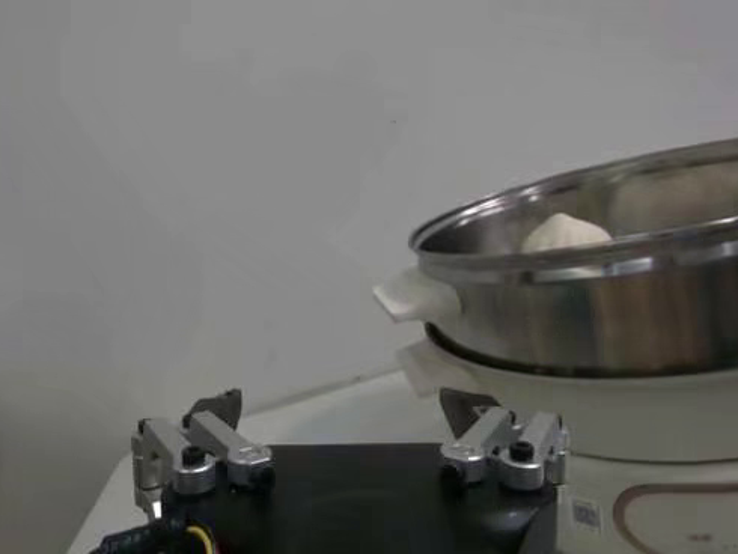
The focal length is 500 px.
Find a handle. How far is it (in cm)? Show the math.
Location: (417, 298)
Edge pixels: (383, 308), (448, 286)
Size in the image = √((448 - 383)² + (308 - 286)²) = 69 px
True size ≈ 4.5 cm
Distance from the camera = focal length · true size / size in the image = 500 · 4.5 / 69 = 32.6 cm
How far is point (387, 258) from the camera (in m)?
0.661
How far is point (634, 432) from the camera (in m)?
0.266
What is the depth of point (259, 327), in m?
0.671
